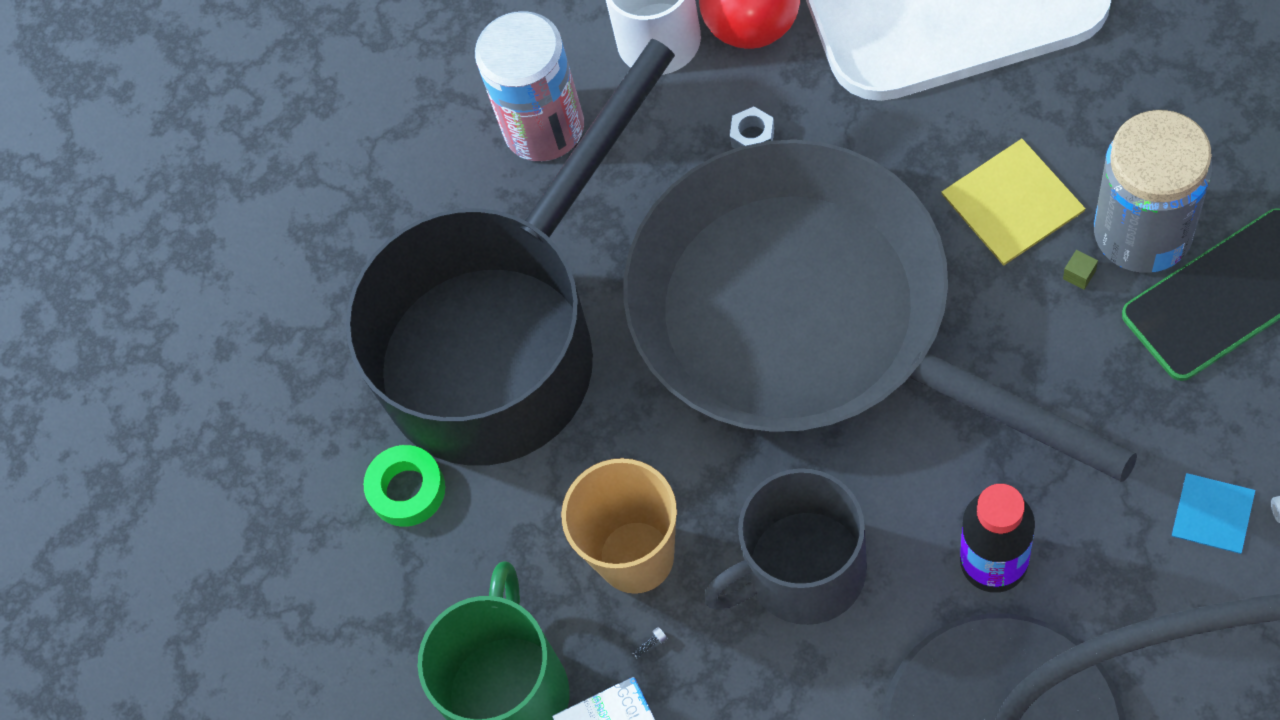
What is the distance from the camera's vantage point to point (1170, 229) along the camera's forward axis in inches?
56.33

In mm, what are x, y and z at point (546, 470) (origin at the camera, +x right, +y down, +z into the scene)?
(-70, 82, 1493)

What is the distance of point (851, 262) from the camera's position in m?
1.53

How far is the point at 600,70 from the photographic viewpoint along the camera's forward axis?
64.14 inches

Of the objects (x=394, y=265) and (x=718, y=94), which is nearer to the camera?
(x=394, y=265)

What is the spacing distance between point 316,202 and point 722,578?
0.49 m

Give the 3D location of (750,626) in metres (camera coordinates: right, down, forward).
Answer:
(0.079, 0.189, 1.425)

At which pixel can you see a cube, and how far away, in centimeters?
(1080,269), 148.6 centimeters

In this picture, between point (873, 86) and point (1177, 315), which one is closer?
point (1177, 315)

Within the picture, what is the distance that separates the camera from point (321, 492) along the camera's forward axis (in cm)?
150.8

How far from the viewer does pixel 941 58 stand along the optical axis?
1.59 meters

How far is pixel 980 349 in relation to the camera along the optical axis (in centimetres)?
149.0

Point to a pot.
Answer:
[487, 312]

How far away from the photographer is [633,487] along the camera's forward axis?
1.42 metres

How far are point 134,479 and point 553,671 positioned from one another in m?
0.39

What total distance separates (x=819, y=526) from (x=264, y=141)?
564mm

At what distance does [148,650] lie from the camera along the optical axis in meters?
1.47

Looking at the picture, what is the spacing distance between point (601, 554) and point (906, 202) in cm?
34.8
